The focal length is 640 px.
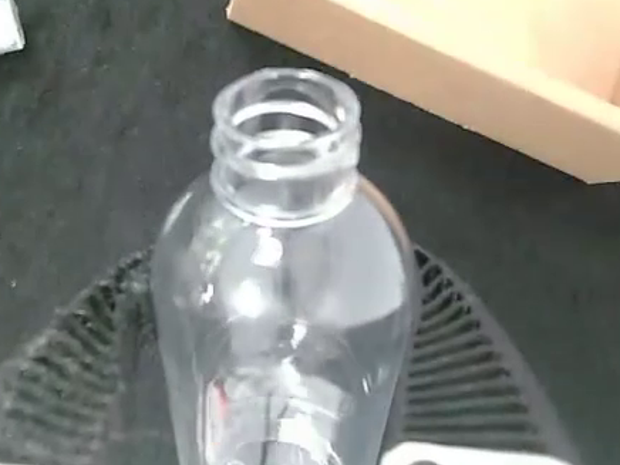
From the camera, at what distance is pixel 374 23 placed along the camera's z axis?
0.627ft

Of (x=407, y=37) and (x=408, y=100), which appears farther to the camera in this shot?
(x=408, y=100)

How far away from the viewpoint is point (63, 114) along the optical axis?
0.710 feet

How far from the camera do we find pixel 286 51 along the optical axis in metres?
0.24

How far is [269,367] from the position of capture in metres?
0.11

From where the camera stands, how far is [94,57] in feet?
0.72

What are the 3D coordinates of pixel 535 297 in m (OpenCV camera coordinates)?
(0.083, 0.024, 0.253)

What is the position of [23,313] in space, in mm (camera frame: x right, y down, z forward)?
(-96, 27, 212)

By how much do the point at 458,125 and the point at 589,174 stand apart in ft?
0.17

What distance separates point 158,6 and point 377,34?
8.5 centimetres

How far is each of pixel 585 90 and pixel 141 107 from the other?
170 millimetres

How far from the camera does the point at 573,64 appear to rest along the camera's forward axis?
0.26 m

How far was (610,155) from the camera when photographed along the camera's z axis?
22.6 centimetres

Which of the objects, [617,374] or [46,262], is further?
[617,374]

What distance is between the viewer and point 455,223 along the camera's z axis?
0.25 meters

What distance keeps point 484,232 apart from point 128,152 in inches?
5.30

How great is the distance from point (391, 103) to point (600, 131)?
71mm

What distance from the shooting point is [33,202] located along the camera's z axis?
214 mm

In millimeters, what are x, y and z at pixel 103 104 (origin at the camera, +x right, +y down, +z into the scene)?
(-73, -45, 220)

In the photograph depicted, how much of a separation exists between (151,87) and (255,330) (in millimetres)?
142

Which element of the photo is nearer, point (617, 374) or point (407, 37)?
point (407, 37)
